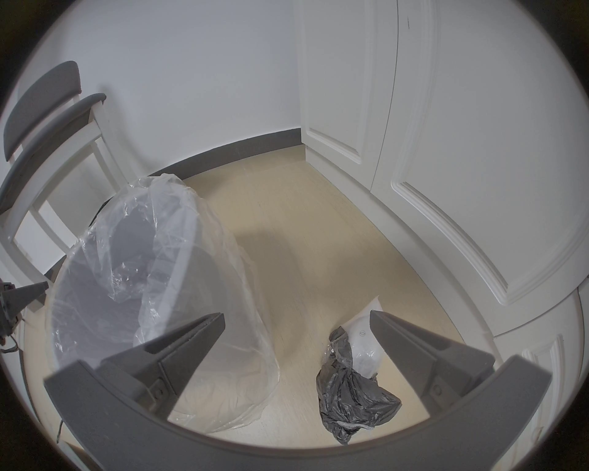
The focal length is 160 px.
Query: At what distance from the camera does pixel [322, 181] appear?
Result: 54.6 cm.
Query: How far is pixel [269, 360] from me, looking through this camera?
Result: 22.4 cm from the camera.
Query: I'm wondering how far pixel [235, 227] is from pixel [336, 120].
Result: Around 39.8 cm, point to point.
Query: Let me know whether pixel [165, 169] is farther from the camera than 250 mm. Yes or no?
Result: Yes
